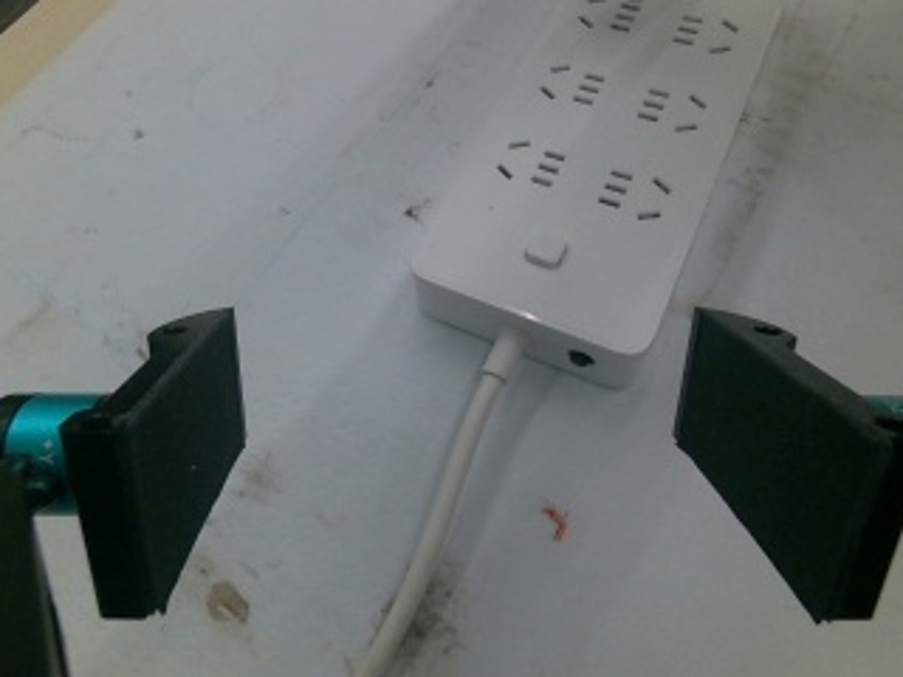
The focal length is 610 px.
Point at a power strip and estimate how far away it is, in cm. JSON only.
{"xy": [548, 260], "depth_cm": 20.5}
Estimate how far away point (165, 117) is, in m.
0.311
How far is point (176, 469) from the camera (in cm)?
8.2
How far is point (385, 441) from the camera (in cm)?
22.0
